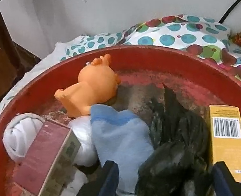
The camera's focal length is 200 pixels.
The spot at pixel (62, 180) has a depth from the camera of 15cm.
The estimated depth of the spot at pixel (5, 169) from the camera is 20cm.
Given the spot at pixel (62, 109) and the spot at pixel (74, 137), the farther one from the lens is the spot at pixel (62, 109).
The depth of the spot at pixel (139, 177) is 12cm.
